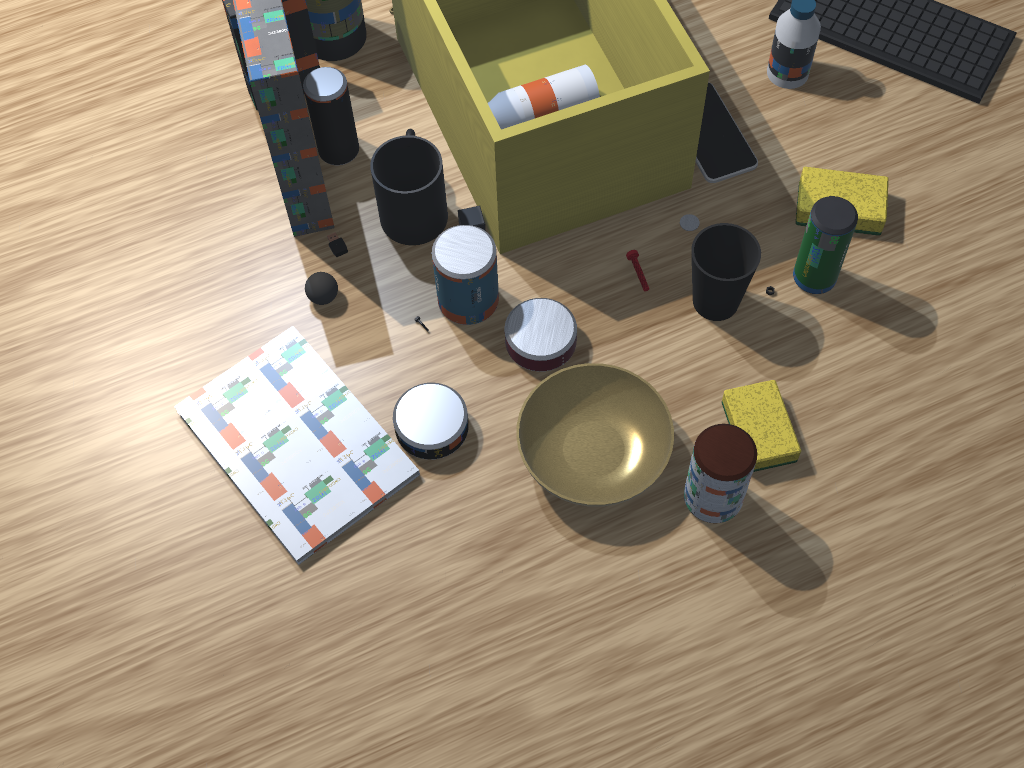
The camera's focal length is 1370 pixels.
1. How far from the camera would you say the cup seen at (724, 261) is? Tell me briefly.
Maybe 1.62 m.
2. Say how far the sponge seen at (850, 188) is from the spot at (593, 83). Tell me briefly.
approx 0.35 m
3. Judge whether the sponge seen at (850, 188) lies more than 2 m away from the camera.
no
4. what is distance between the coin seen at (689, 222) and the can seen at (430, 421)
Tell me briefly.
Somewhere around 0.43 m.
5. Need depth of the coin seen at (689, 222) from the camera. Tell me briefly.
Roughly 1.70 m.
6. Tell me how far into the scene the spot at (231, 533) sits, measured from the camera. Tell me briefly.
About 1.52 m from the camera.
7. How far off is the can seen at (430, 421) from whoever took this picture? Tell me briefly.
Looks like 1.54 m.
